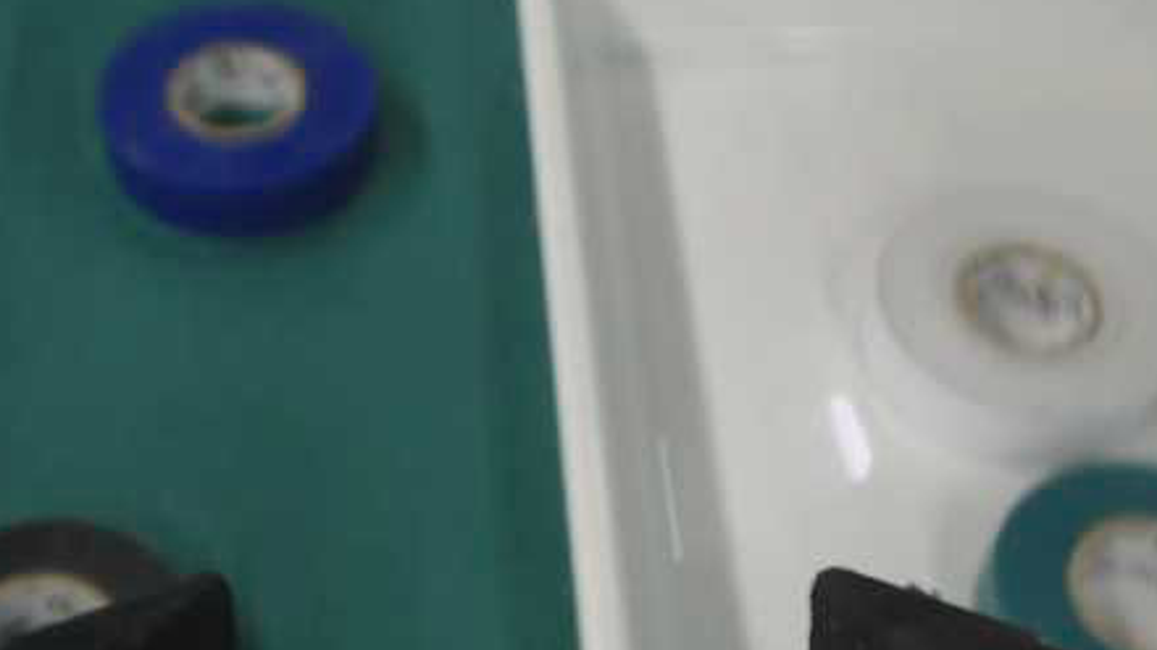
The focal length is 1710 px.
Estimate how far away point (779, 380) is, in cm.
42.9
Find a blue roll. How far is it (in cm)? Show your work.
Position in the image: (237, 109)
Edges: (101, 118), (374, 118)
Apparent size = 374 - 101 = 273 px
Actual size ≈ 7.2 cm
Depth = focal length · actual size / apparent size = 1710 · 7.2 / 273 = 45.1 cm
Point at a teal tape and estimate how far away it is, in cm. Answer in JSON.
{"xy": [1126, 564], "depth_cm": 38.3}
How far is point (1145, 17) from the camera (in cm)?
50.4
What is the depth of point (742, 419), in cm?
42.1
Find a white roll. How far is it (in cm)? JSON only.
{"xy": [1021, 332], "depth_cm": 42.1}
